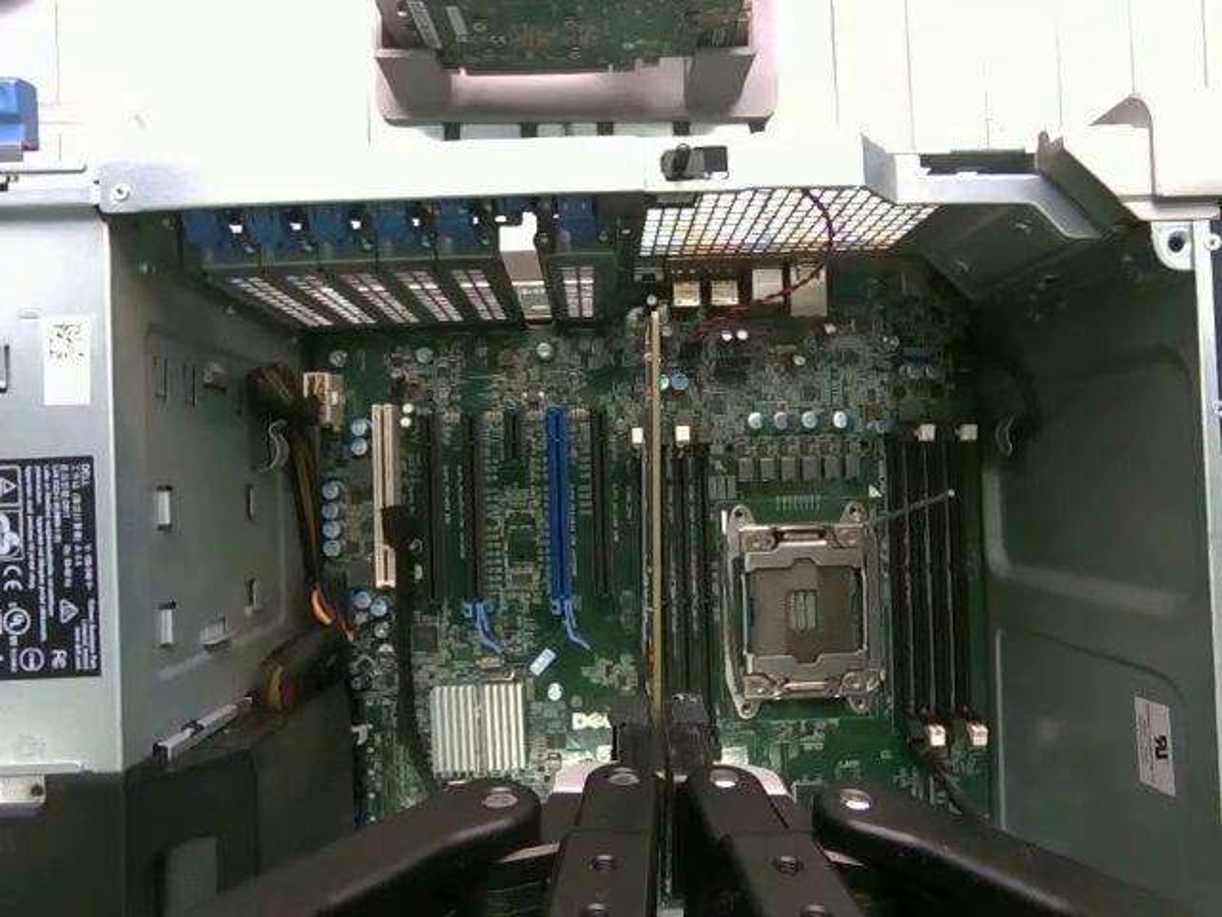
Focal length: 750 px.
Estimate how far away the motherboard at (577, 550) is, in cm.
36.4
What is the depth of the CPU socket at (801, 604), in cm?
35.8
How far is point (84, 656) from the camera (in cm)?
21.6
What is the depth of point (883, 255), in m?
0.337
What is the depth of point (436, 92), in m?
0.377
